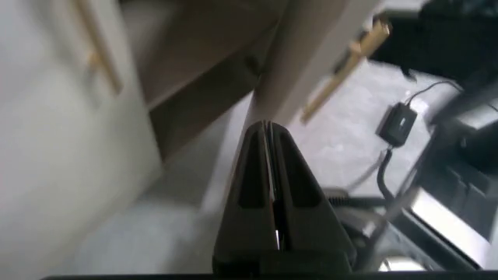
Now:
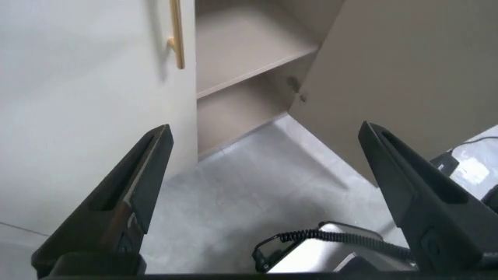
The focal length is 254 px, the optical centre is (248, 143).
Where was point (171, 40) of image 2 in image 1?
[93, 55]
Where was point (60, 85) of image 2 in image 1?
out of view
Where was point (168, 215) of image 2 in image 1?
[142, 236]
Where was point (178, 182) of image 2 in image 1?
[145, 196]
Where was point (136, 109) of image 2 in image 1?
[69, 148]
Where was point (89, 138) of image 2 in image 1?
[9, 202]
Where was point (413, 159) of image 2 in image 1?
on the gripper
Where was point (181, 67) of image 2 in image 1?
[117, 88]
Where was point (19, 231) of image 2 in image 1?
out of view
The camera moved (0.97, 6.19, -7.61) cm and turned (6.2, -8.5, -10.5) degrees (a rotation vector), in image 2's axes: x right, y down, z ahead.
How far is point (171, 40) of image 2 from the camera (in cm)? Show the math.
In image 1: (93, 55)
Lens distortion: small
Corrected for the turn = (93, 55) rotated by (-6.2, 8.5, 10.5) degrees = (159, 69)
Parallax in y = 69 − 40 = 29 px
Pixels from centre = 69 − 143 = -74 px
Depth = (focal length × move down − pixels from centre × move ahead) / parallax = (254 × 6.19 − (-74) × (-7.61)) / 29 = (1572.26 − 563.14) / 29 = 1009.12 / 29 = 34.8 cm
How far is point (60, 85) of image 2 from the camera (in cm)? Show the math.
In image 1: out of view, so can't triangulate
Depth by eye ≈ 29.3 cm
